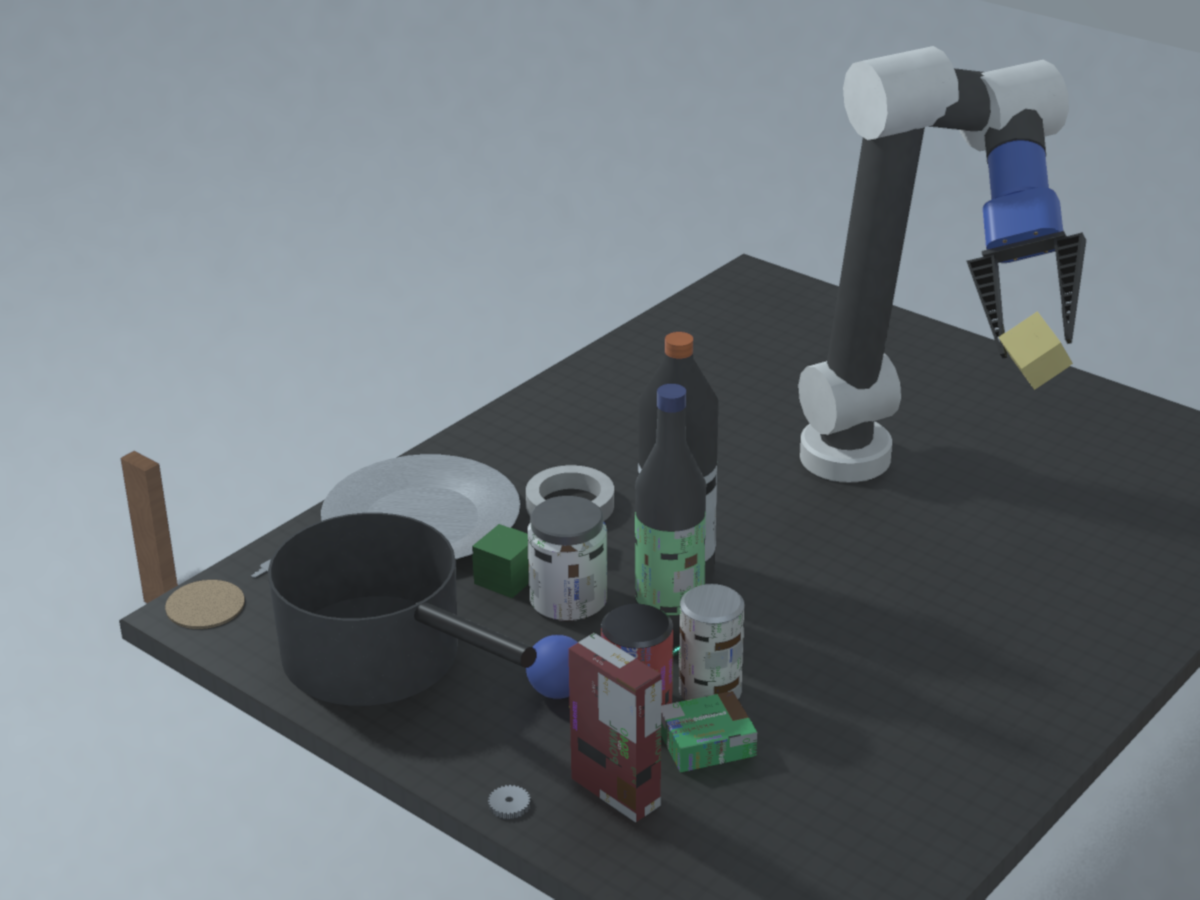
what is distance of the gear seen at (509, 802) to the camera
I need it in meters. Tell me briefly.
About 1.97 metres.

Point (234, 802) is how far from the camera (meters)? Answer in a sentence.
That's 3.33 metres.

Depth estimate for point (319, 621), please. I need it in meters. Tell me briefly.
Roughly 2.06 metres.

